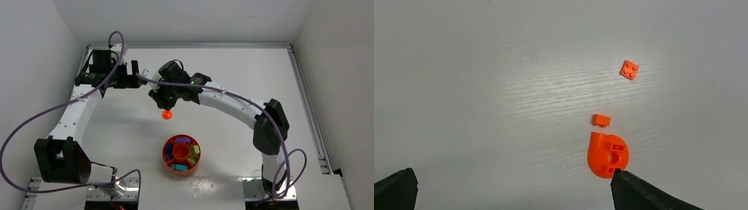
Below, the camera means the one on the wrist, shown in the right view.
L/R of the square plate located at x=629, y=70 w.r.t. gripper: Right.
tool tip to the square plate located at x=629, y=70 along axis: 20.4 centimeters.
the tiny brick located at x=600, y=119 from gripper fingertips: 22.6 centimeters.
